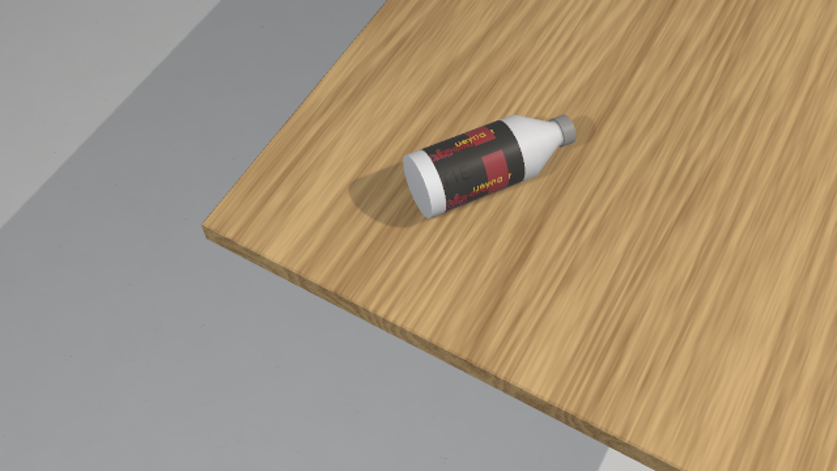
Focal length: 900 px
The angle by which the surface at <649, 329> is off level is 0 deg.
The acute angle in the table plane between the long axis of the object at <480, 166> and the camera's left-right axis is 25 deg.
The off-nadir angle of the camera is 32 deg.
